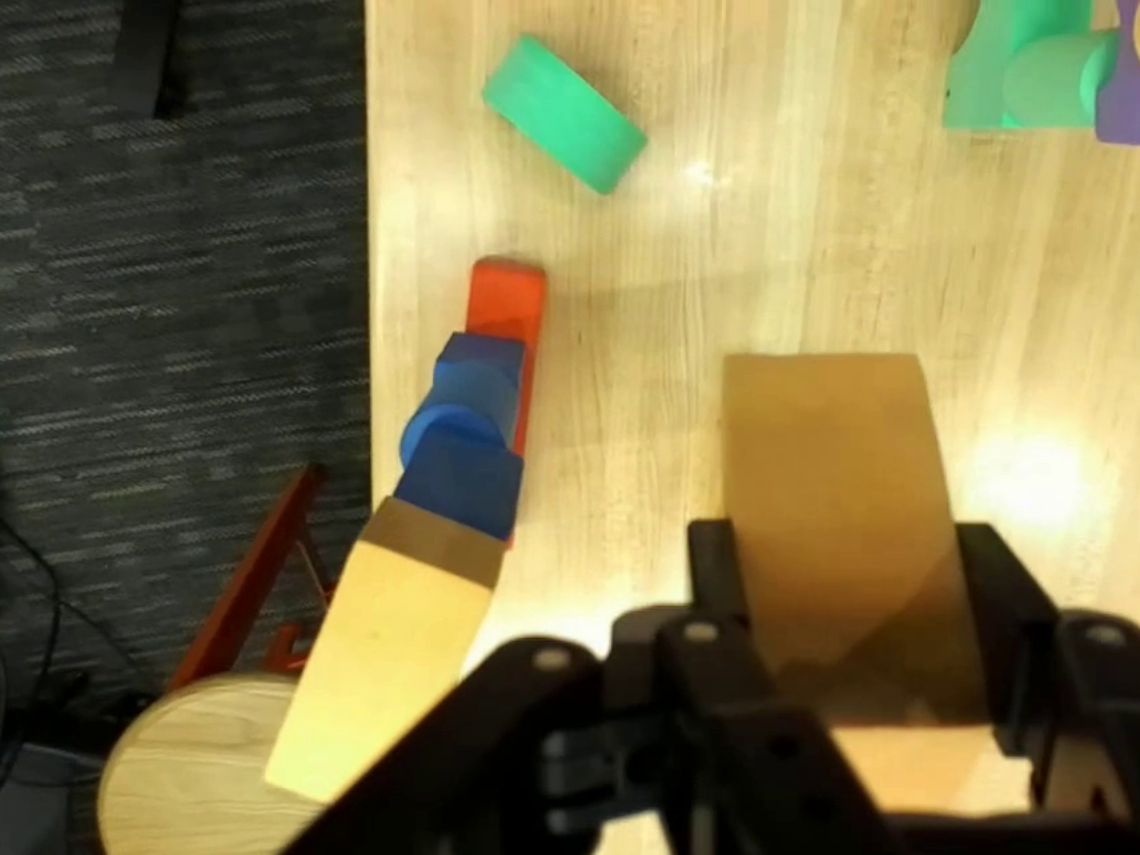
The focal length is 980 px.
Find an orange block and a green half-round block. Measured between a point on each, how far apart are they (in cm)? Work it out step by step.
Orange block: at (506, 284), depth ≈ 49.0 cm
Green half-round block: at (542, 97), depth ≈ 46.2 cm
Difference in the image plane ≈ 8.5 cm
Depth difference = 49.0 − 46.2 = 2.8 cm
Distance = √(difference in the image plane² + depth difference²) = √(8.5² + 2.8²) = 8.9 cm
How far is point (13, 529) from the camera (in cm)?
148.2
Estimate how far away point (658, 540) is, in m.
0.581
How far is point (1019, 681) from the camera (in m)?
0.136
